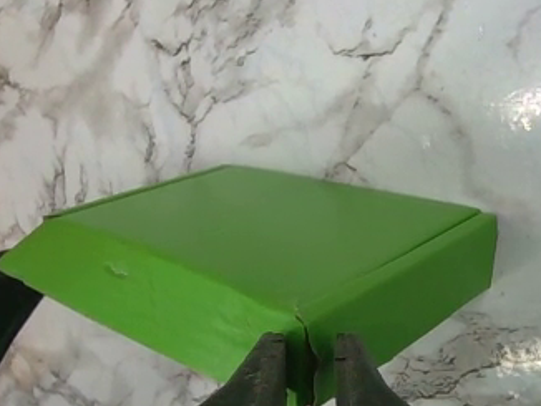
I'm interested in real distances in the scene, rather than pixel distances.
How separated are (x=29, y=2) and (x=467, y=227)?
1.022 feet

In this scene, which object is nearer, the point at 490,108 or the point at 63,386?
the point at 490,108

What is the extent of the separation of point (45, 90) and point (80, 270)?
0.223 metres

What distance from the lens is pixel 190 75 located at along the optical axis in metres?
0.294

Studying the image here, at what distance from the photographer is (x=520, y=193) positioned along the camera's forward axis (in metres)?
0.184

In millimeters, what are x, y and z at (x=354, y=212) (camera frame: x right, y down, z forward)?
(26, 3, 203)

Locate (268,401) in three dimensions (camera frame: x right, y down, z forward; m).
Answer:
(0.000, 0.032, 0.102)

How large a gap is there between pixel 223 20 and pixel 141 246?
0.116m

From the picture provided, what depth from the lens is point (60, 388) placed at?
0.481m

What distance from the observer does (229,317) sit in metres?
0.159

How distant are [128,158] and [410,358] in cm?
18.8

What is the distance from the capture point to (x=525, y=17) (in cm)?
17.5

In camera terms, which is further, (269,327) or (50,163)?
(50,163)

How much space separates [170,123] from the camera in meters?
0.312

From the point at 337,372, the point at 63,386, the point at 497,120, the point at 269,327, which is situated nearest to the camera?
the point at 337,372

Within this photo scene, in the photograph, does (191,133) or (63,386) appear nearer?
(191,133)

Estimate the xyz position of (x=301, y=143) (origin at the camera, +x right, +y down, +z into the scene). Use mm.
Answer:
(12, -22, 249)

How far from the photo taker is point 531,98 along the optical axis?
0.581ft

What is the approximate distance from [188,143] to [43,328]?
0.816 feet

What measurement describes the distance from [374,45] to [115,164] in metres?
0.185

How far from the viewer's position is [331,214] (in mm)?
206

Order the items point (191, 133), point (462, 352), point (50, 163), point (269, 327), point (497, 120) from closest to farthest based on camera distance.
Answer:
point (269, 327), point (497, 120), point (462, 352), point (191, 133), point (50, 163)

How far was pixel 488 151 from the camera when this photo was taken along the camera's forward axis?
0.622 ft
